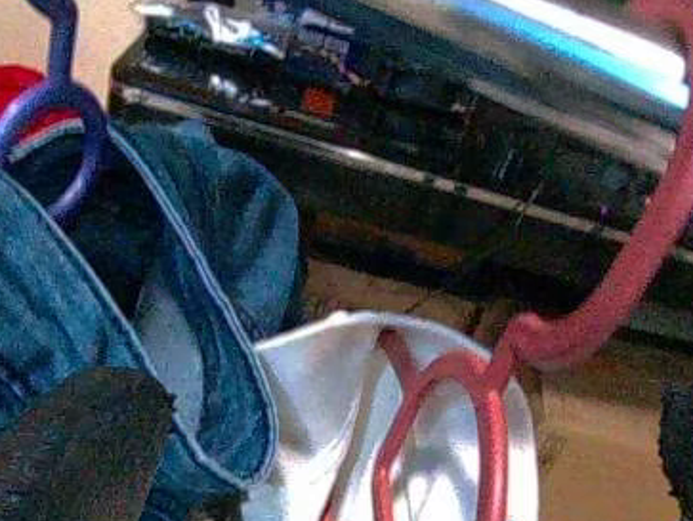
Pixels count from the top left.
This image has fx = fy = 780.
[INFO] closer: the spot at pixel (411, 350) or the spot at pixel (197, 88): the spot at pixel (411, 350)
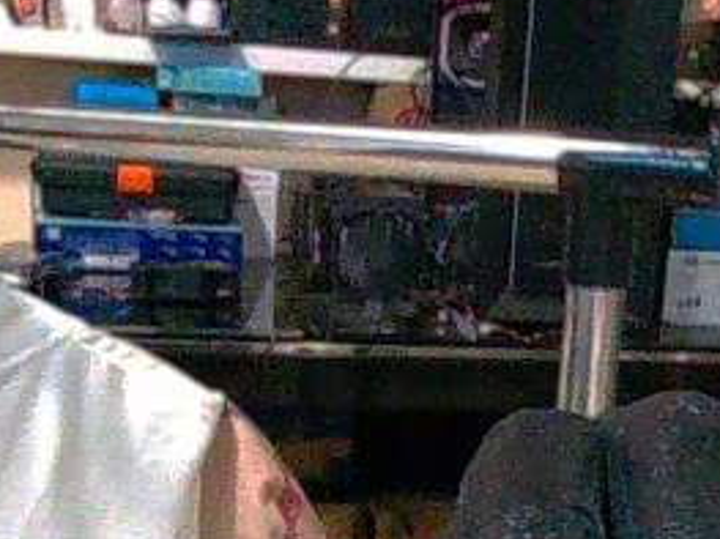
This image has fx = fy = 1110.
[INFO] closer: the spot at pixel (130, 381) or the spot at pixel (699, 493): the spot at pixel (699, 493)
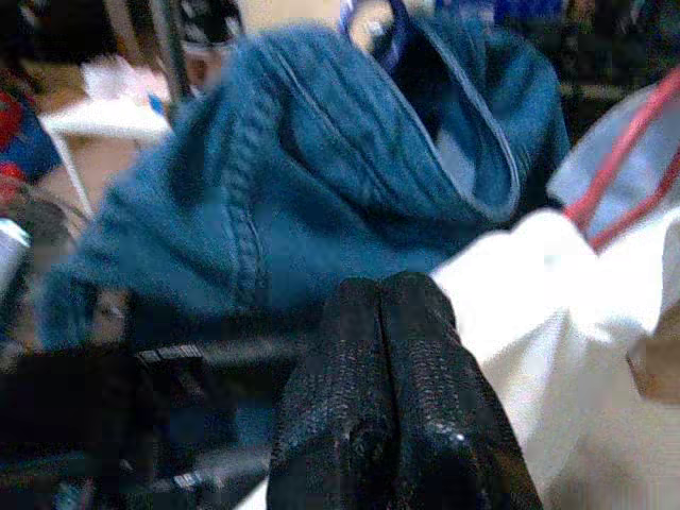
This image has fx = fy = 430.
[INFO] closer: the spot at pixel (441, 355) or the spot at pixel (548, 321): the spot at pixel (441, 355)
